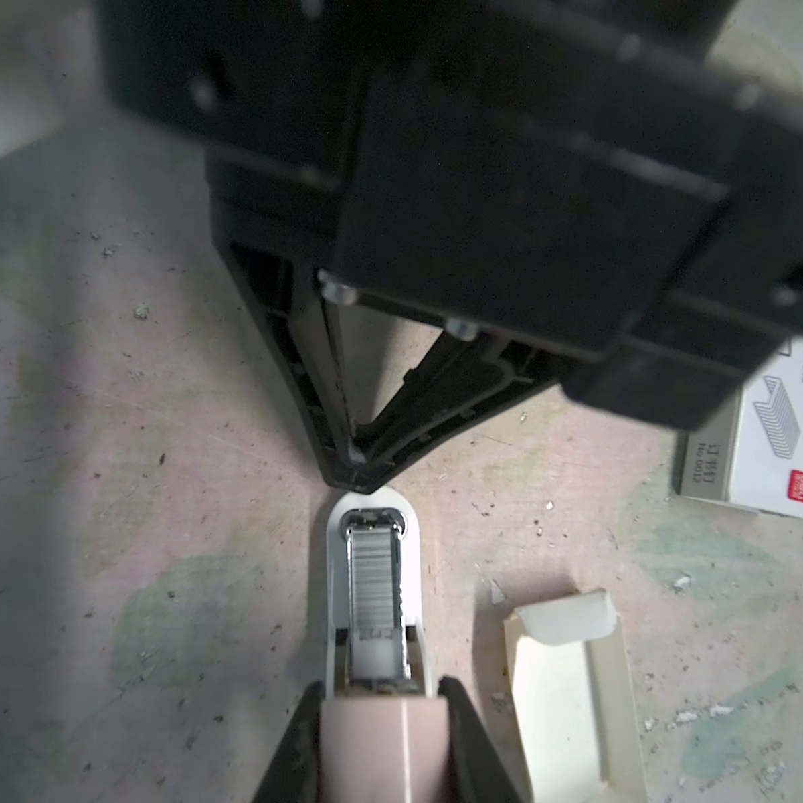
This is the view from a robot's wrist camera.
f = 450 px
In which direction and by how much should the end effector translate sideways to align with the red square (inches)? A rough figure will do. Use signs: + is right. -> 5
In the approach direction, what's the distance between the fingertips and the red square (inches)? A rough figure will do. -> 2
